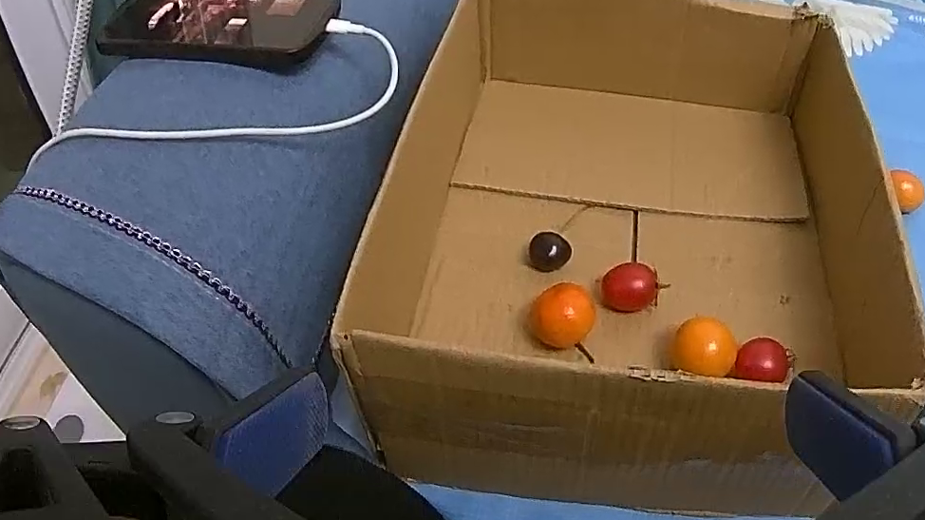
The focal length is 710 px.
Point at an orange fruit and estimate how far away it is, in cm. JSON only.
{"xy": [704, 349], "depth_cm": 38.1}
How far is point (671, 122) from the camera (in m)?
0.571
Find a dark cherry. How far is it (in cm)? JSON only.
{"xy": [545, 250], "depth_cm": 45.2}
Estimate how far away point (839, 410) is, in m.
0.113
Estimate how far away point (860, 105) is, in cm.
43.4
